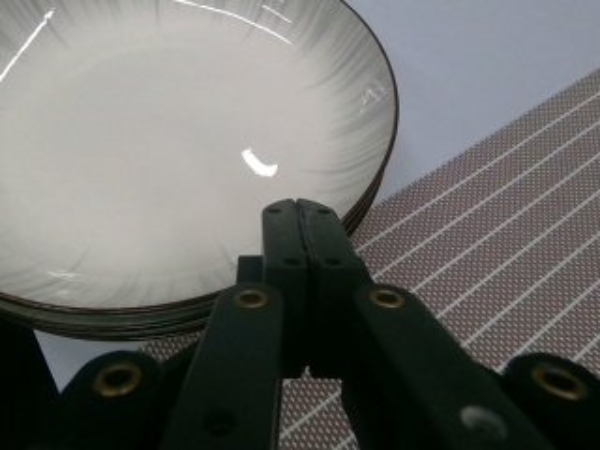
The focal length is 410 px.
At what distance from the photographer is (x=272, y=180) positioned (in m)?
0.178

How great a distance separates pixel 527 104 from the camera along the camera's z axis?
0.224 metres

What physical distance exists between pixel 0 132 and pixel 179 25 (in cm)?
10.3

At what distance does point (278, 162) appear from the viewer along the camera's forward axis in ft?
0.602

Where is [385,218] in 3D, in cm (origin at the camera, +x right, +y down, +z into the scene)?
(3.6, -0.3, 17.7)

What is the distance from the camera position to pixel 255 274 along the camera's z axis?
89 mm

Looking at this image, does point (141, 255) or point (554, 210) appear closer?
point (141, 255)

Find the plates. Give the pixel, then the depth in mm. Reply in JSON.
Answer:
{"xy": [126, 141], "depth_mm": 179}

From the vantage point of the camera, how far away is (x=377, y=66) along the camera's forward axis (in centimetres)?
17.7

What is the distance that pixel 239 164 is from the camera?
0.180m

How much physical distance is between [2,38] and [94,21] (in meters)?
0.043

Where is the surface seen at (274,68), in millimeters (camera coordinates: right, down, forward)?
(-13, -79, 205)

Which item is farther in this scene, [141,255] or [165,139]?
[165,139]

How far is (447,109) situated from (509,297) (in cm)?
10.2

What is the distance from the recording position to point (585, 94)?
23.0 centimetres

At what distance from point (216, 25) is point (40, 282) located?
0.155 meters

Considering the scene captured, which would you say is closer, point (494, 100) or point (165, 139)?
point (165, 139)

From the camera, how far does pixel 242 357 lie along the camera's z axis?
5.8cm
